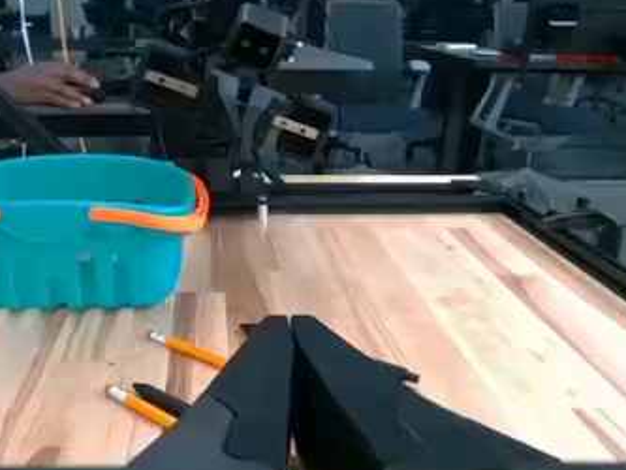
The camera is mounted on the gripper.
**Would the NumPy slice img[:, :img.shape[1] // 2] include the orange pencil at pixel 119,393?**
yes

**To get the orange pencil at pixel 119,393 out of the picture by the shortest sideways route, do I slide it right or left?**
left

